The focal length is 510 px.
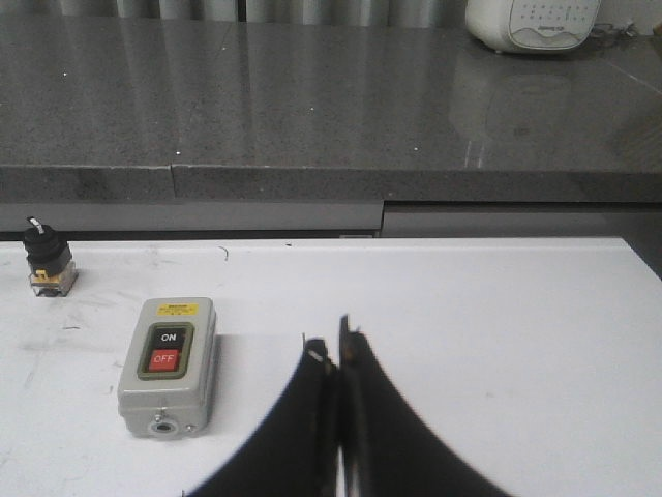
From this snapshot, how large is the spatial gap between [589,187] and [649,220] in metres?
0.117

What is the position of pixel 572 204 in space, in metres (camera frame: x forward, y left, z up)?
(0.598, -0.285, 0.037)

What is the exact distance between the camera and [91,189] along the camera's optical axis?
0.518 meters

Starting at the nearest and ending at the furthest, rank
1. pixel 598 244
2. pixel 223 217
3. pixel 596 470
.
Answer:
pixel 596 470, pixel 223 217, pixel 598 244

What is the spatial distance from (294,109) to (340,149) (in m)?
0.128

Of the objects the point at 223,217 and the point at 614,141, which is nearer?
the point at 223,217

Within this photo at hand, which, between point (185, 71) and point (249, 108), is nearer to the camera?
point (249, 108)

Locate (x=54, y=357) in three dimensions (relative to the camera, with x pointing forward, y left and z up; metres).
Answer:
(0.427, 0.227, -0.101)

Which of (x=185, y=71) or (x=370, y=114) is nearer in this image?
(x=370, y=114)

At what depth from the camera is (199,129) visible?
587mm

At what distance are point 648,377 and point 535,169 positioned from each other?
0.225 metres

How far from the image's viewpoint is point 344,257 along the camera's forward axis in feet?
1.837

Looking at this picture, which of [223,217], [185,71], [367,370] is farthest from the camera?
[185,71]

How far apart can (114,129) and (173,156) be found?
3.90 inches

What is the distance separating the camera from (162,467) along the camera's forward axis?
35.3cm

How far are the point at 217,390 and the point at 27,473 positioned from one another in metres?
0.135

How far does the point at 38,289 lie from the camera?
0.482m

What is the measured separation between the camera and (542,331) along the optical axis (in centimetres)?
47.9

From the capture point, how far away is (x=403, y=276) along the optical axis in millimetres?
536

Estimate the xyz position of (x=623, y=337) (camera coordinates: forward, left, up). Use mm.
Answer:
(477, -274, -93)

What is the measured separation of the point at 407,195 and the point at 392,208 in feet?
0.122

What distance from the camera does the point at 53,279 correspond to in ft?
1.558

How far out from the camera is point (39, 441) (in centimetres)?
36.5
